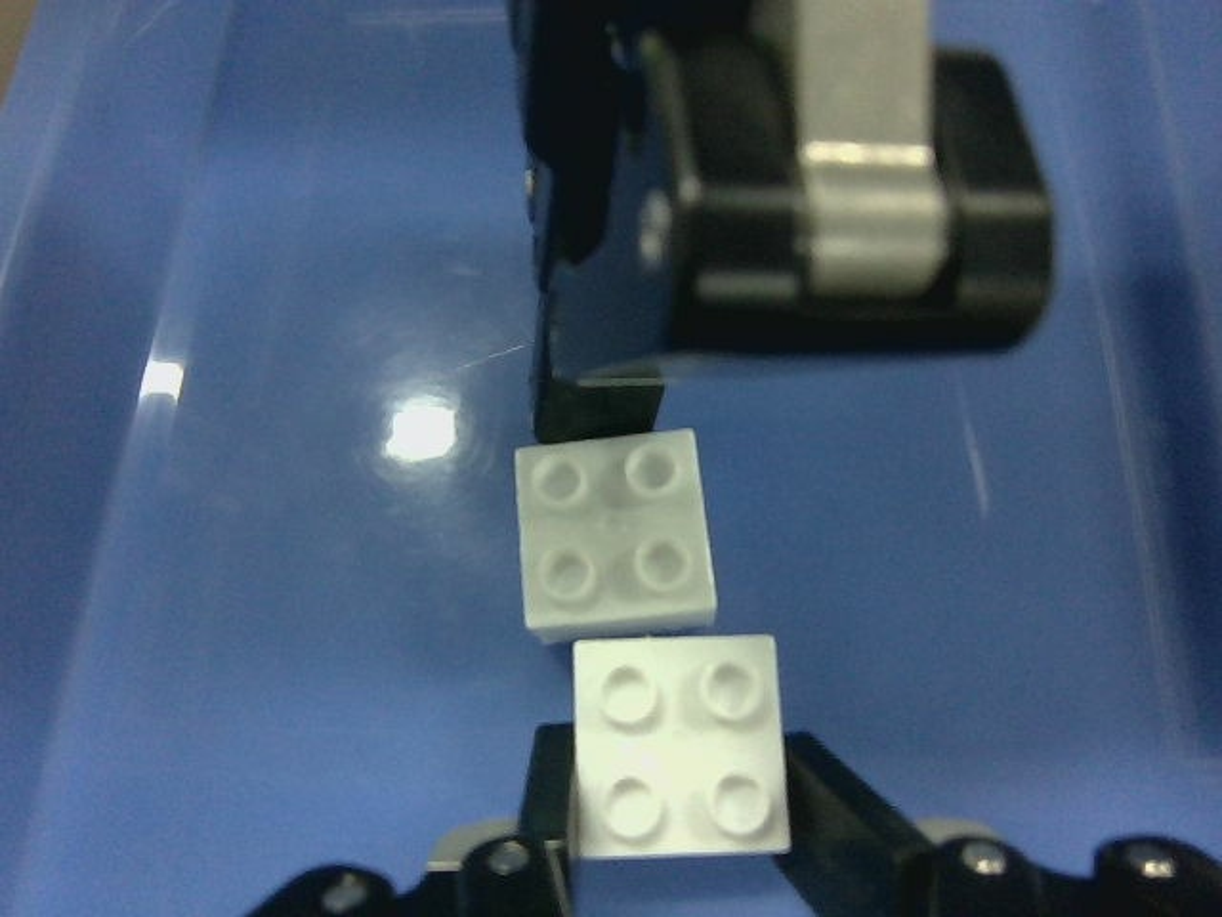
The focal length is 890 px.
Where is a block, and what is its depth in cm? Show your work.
Pixel: (676, 715)
Edges: (677, 639), (684, 855)
Size in the image = √((684 - 677)² + (855 - 639)²) = 216 px
True size ≈ 3.1 cm
Distance = focal length · true size / size in the image = 890 · 3.1 / 216 = 12.8 cm
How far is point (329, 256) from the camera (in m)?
0.192
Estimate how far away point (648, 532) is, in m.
0.147
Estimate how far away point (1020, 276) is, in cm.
5.9
